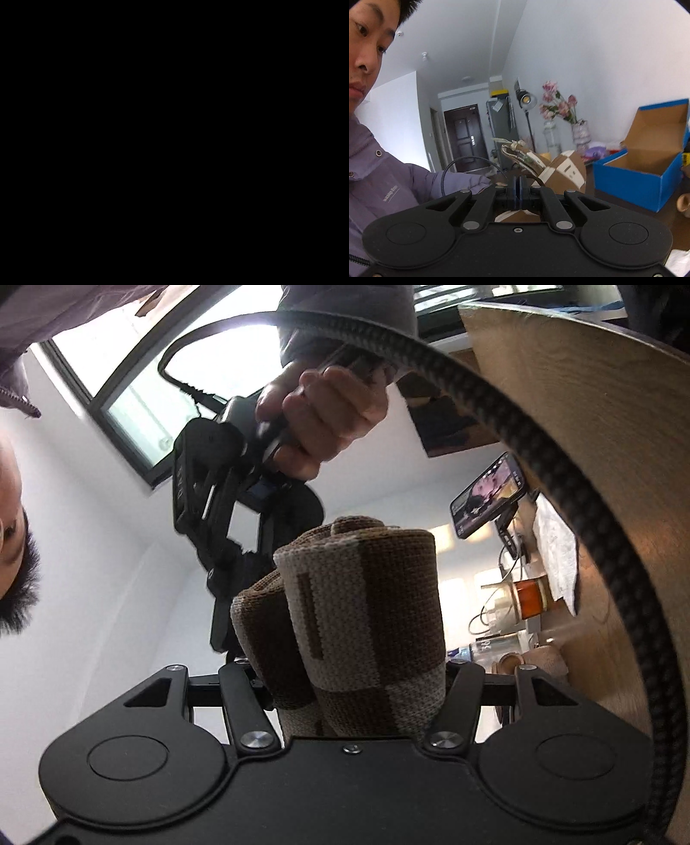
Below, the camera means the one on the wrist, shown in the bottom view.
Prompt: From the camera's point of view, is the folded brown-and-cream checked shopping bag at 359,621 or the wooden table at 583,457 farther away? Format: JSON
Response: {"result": "wooden table"}

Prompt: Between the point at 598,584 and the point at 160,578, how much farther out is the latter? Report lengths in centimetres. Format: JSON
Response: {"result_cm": 149.6}

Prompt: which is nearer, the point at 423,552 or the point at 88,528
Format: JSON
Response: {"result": "point at 423,552"}

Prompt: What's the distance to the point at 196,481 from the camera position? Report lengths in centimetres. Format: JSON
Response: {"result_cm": 17.7}

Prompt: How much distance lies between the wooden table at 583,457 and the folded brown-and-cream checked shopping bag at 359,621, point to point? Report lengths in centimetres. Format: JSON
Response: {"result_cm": 15.4}

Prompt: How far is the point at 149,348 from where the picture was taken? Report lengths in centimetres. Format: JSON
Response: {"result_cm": 101.7}

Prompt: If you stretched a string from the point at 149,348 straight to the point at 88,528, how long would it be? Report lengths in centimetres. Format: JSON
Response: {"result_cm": 100.7}

